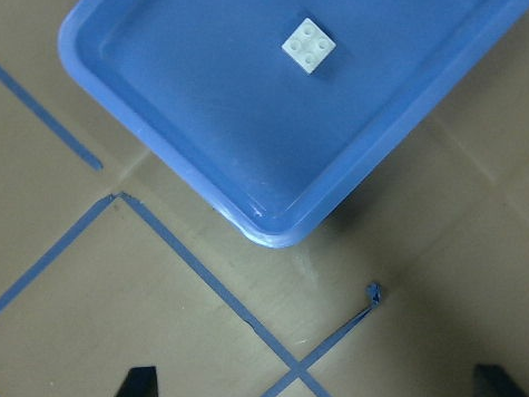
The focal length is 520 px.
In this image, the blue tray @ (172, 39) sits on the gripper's left.
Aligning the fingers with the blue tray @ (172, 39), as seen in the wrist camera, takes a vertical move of 6.1 in up.
